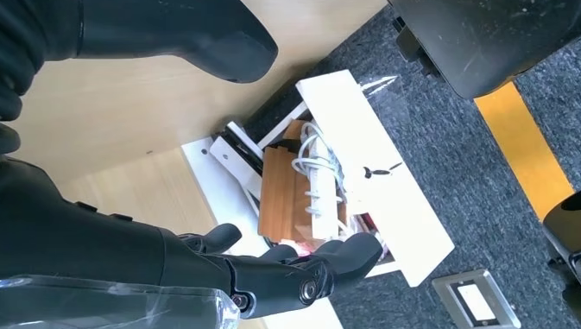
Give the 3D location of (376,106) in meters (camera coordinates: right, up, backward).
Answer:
(0.155, 0.105, -0.676)

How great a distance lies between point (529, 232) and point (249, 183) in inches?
18.56

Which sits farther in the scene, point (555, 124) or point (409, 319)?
point (409, 319)

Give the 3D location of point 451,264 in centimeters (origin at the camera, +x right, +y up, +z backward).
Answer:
(29.4, -18.3, -68.9)

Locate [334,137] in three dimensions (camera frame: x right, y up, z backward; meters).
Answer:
(0.069, 0.043, -0.596)

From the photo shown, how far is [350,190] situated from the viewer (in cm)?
59.8

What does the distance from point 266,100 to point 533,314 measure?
600 millimetres

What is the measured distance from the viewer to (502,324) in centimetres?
65.5

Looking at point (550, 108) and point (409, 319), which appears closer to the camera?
point (550, 108)

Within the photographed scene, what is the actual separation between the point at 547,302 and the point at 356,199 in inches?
13.78

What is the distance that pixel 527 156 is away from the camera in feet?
1.845

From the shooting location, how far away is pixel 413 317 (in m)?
0.775

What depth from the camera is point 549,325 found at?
0.619 metres

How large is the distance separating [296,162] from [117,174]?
0.317 m

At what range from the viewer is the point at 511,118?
55.6cm

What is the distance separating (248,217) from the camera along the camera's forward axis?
0.772 meters

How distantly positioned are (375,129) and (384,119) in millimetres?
31

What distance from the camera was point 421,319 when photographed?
765mm

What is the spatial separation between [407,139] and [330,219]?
0.701ft

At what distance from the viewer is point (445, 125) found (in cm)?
61.8
